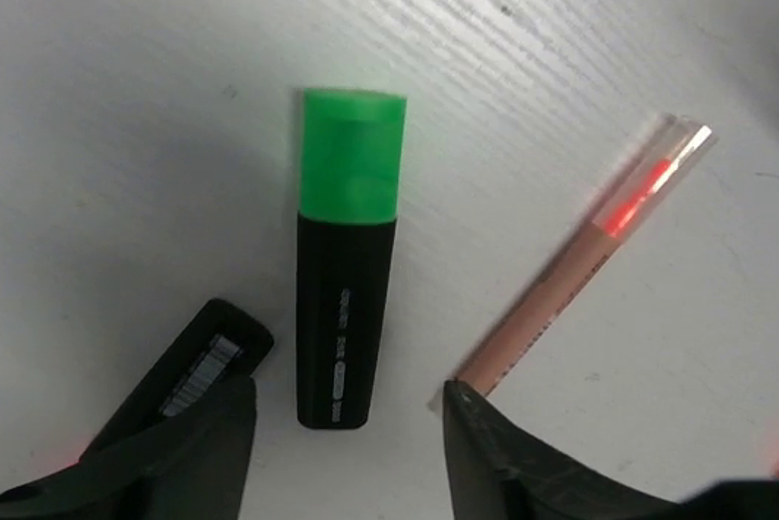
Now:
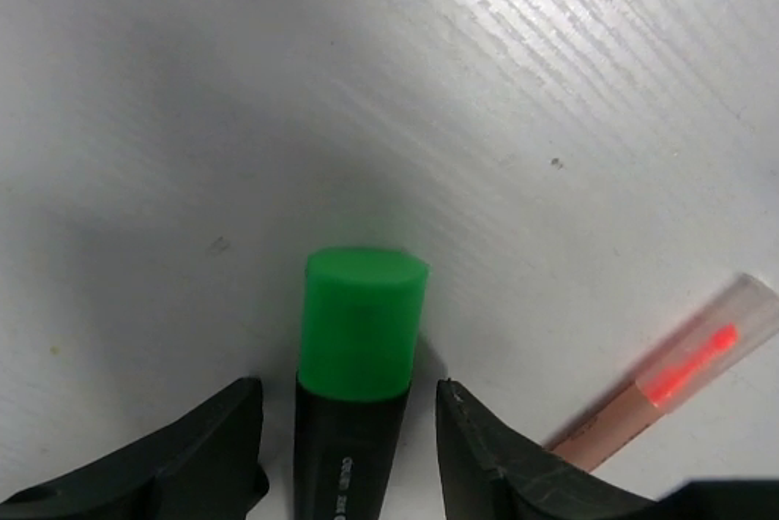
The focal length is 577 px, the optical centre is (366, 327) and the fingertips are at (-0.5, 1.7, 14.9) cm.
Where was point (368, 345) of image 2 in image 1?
[360, 162]
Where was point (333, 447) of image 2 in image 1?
[331, 276]
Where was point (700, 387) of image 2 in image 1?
[646, 216]
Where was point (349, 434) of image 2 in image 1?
[346, 260]
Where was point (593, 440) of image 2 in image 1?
[562, 277]
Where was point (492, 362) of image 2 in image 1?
[467, 207]
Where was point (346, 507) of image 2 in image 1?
[345, 349]
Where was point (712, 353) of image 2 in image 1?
[653, 186]
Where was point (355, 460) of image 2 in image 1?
[352, 292]
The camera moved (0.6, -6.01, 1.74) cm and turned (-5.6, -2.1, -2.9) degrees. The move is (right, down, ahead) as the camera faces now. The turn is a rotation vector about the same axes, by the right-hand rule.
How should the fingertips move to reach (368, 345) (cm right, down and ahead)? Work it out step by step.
Same point in image 1: (360, 162)
Lens distortion: small
Corrected for the turn = (360, 162) rotated by (5.6, 2.1, 2.9) degrees = (391, 99)
Shift in y = 99 - 345 = -246 px
Pixels from centre = 99 - 327 = -228 px
Depth = (focal length * move down - pixels from centre * move ahead) / shift = (577 * (-6.01) - (-228) * 1.74) / (-246) = (-3467.77 - (-396.72)) / (-246) = -3071.05 / (-246) = 12.5 cm
Right of the camera = (x - centre x) * depth / focal length = (368 - 366) * 12.5 / 577 = 0.0 cm
Down from the camera = (y - centre y) * depth / focal length = (345 - 327) * 12.5 / 577 = 0.4 cm
Offset = (right, down, depth) - fingertips = (0.0, 0.4, 12.5) - (-0.5, 1.7, 14.9) = (0.5, -1.3, -2.4) cm
Between the fingers? no
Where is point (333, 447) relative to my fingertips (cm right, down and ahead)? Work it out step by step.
Same point in image 1: (331, 276)
Lens distortion: small
Corrected for the turn = (331, 276) rotated by (5.6, 2.1, 2.9) degrees = (356, 217)
Shift in y = 217 - 447 = -230 px
Pixels from centre = 217 - 327 = -110 px
Depth = (focal length * move down - pixels from centre * move ahead) / shift = (577 * (-6.01) - (-110) * 1.74) / (-230) = (-3467.77 - (-191.4)) / (-230) = -3276.37 / (-230) = 14.2 cm
Right of the camera = (x - centre x) * depth / focal length = (333 - 366) * 14.2 / 577 = -0.8 cm
Down from the camera = (y - centre y) * depth / focal length = (447 - 327) * 14.2 / 577 = 3.0 cm
Offset = (right, down, depth) - fingertips = (-0.8, 3.0, 14.2) - (-0.5, 1.7, 14.9) = (-0.3, 1.3, -0.7) cm
Between the fingers? yes
